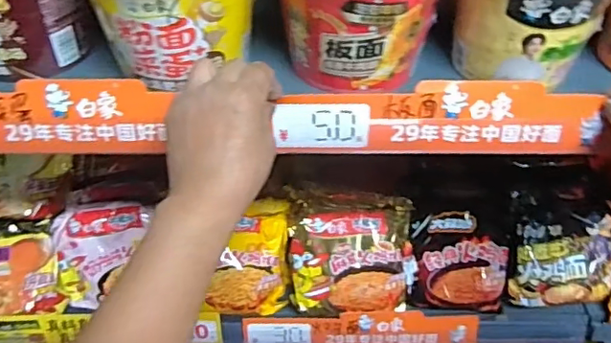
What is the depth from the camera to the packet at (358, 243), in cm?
69.1
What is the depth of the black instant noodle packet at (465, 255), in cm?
71.0
